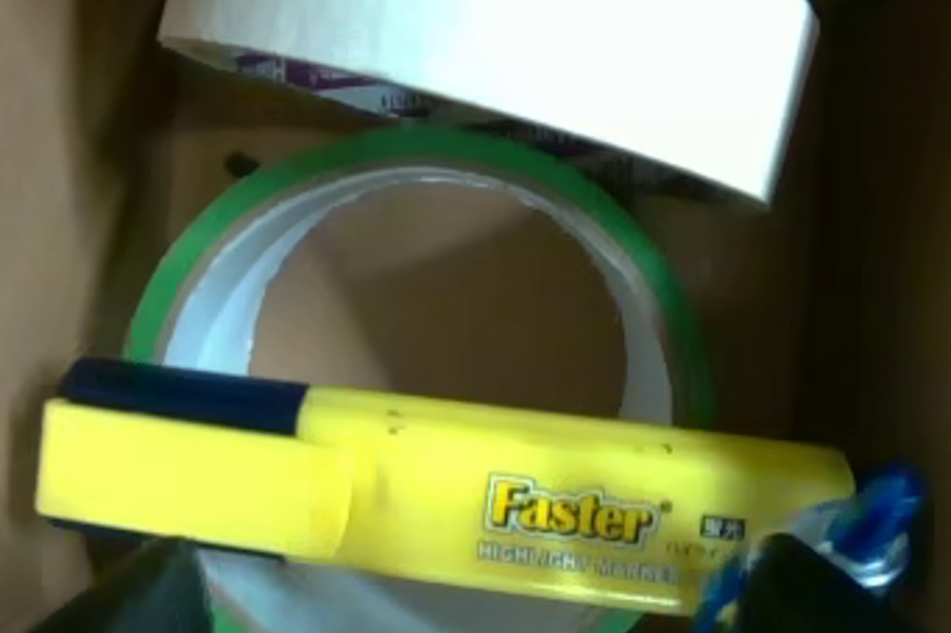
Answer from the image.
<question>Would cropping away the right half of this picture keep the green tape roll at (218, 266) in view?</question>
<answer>yes</answer>
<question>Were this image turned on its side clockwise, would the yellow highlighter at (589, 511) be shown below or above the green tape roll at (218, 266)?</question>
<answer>below</answer>
